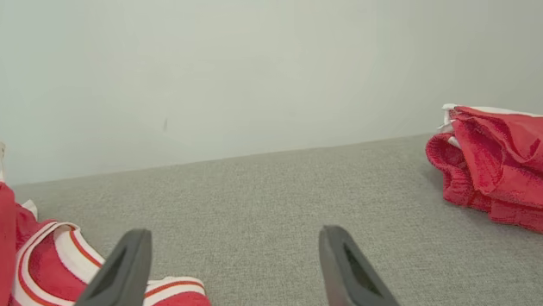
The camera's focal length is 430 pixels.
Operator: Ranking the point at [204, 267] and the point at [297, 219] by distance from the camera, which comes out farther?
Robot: The point at [297, 219].
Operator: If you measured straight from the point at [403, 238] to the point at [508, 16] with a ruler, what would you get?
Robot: 424 millimetres.
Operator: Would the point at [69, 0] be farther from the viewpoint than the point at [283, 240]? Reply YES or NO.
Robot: YES.
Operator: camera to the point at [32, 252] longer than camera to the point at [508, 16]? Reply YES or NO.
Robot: NO.
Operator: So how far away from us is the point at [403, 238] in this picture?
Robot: 288 millimetres.
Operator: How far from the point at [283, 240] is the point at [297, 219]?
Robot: 30 millimetres.
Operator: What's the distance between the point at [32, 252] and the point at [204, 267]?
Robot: 127 millimetres.
